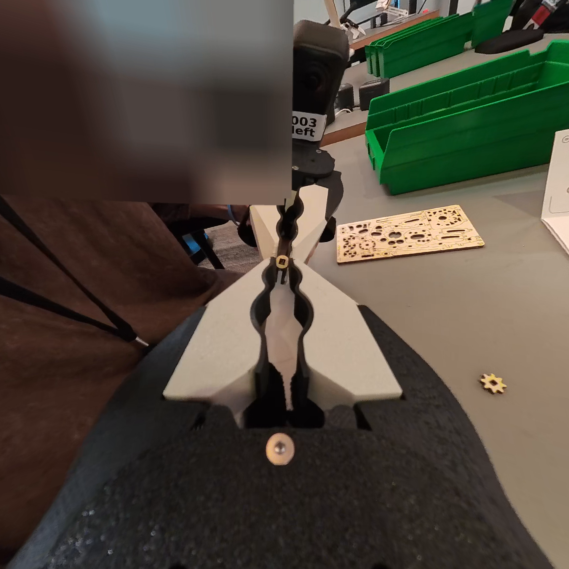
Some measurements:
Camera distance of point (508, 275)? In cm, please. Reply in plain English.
24 cm, roughly.

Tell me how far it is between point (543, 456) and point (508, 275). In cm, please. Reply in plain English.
Straight line: 16 cm.

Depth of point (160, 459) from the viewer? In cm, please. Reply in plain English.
Estimated at 5 cm.

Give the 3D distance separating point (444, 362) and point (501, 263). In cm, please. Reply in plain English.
14 cm or so.

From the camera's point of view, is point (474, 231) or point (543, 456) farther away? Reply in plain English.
Point (474, 231), it's more distant.

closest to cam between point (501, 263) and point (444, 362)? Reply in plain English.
Point (444, 362), it seems.

